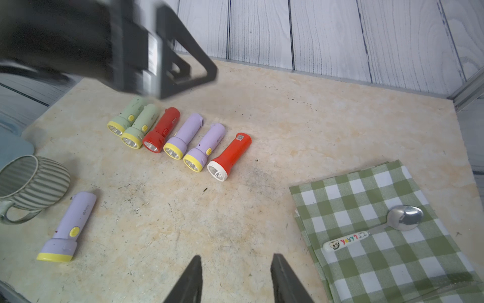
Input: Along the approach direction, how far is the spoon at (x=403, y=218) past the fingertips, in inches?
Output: 5.9 inches
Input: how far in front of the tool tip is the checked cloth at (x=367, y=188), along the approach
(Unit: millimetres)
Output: 200 millimetres
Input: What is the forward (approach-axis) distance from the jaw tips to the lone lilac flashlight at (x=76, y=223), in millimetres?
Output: 174 millimetres
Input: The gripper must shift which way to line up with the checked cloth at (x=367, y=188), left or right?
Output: right
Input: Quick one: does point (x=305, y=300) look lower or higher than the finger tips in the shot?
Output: lower
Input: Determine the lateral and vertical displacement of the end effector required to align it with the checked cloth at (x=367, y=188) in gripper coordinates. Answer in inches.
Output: 9.3 inches to the right; 3.7 inches down
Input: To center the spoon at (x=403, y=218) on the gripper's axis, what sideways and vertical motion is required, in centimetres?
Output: 26.9 centimetres to the right; 11.3 centimetres down
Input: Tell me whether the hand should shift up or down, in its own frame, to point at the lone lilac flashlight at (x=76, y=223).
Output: down
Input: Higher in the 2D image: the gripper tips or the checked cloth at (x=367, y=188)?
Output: the checked cloth at (x=367, y=188)
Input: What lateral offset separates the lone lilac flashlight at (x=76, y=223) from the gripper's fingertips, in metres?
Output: 0.314 metres to the left
